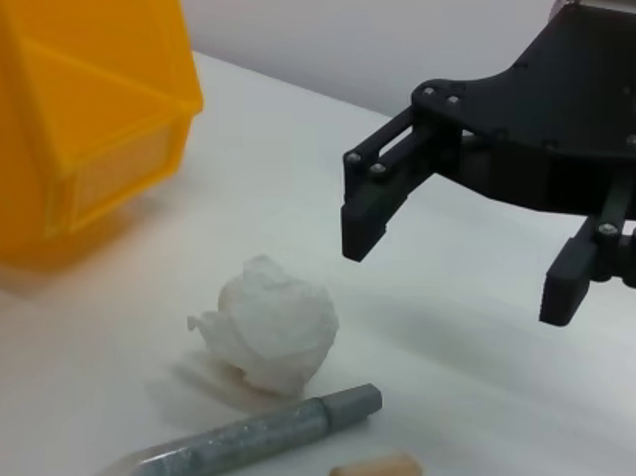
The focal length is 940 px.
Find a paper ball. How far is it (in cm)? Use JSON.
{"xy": [266, 328], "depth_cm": 34.8}
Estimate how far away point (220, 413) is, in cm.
35.8
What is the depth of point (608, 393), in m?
0.452
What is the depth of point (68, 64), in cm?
48.1
